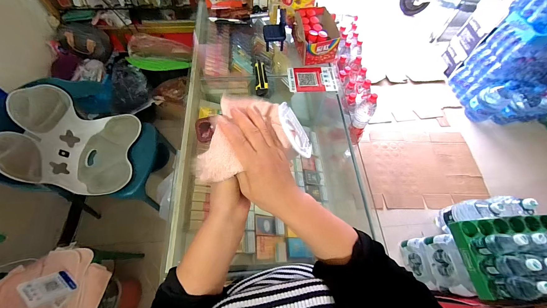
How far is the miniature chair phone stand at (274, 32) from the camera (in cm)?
80.2
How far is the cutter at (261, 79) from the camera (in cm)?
76.3
